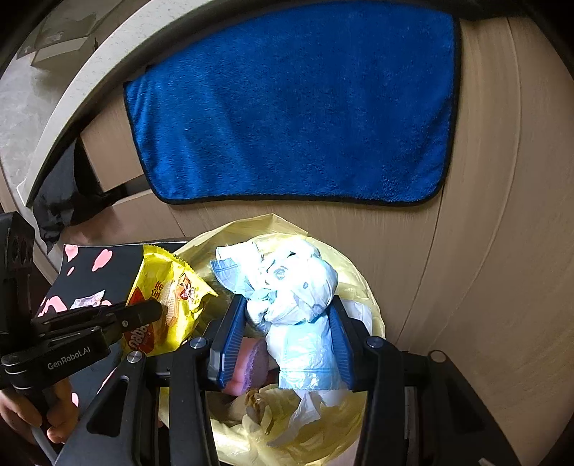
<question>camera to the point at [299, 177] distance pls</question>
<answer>221 millimeters.</answer>
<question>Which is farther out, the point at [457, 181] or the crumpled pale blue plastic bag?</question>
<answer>The point at [457, 181].</answer>
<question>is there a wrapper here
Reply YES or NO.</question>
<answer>YES.</answer>
